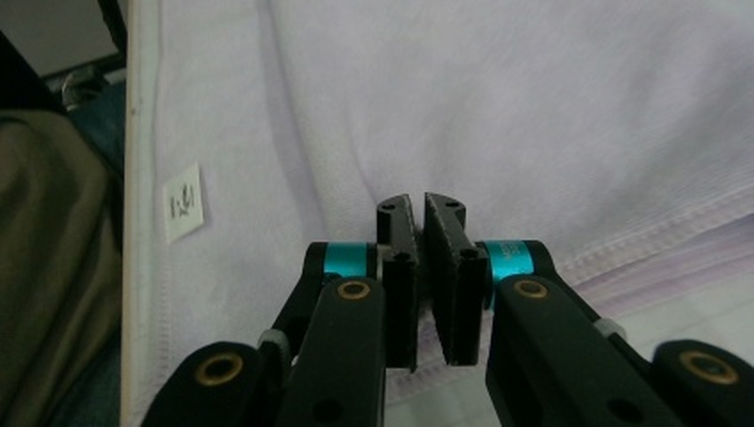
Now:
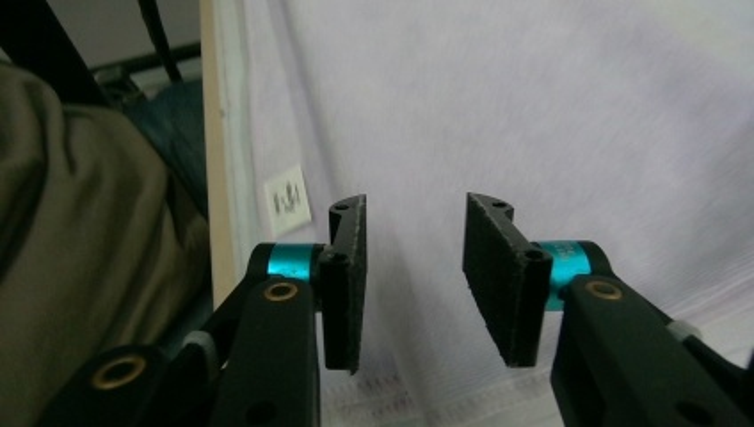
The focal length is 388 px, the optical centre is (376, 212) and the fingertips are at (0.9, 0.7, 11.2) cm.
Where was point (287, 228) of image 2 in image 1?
[180, 233]
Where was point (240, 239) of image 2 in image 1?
[140, 247]
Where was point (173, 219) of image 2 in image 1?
[113, 227]
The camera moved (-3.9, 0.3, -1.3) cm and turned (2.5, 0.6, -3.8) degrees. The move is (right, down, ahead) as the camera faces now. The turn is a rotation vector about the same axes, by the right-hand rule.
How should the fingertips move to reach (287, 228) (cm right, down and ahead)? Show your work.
Match in image 1: (180, 233)
Lens distortion: small
Corrected for the turn = (180, 233) rotated by (-2.5, -0.6, 3.8) degrees = (173, 237)
Parallax in x = 173 − 287 = -114 px
Pixels from centre = 173 − 376 = -203 px
Depth = (focal length × move right − pixels from centre × move ahead) ÷ parallax = (388 × (-3.9) − (-203) × (-1.3)) ÷ (-114) = (-1513.2 − 263.9) ÷ (-114) = -1777.1 ÷ (-114) = 15.6 cm
Right of the camera = (x − centre x) × depth ÷ focal length = (287 − 376) × 15.6 ÷ 388 = -3.6 cm
Down from the camera = (y − centre y) × depth ÷ focal length = (228 − 212) × 15.6 ÷ 388 = 0.6 cm
Offset = (right, down, depth) − fingertips = (-3.6, 0.6, 15.6) − (0.9, 0.7, 11.2) = (-4.5, -0.1, 4.4) cm
Between the fingers? no
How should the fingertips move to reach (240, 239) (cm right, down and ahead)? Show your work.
Match in image 1: (140, 247)
Lens distortion: small
Corrected for the turn = (140, 247) rotated by (-2.5, -0.6, 3.8) degrees = (131, 248)
Parallax in x = 131 − 240 = -109 px
Pixels from centre = 131 − 376 = -245 px
Depth = (focal length × move right − pixels from centre × move ahead) ÷ parallax = (388 × (-3.9) − (-245) × (-1.3)) ÷ (-109) = (-1513.2 − 318.5) ÷ (-109) = -1831.7 ÷ (-109) = 16.8 cm
Right of the camera = (x − centre x) × depth ÷ focal length = (240 − 376) × 16.8 ÷ 388 = -5.9 cm
Down from the camera = (y − centre y) × depth ÷ focal length = (239 − 212) × 16.8 ÷ 388 = 1.2 cm
Offset = (right, down, depth) − fingertips = (-5.9, 1.2, 16.8) − (0.9, 0.7, 11.2) = (-6.8, 0.5, 5.6) cm
Between the fingers? no
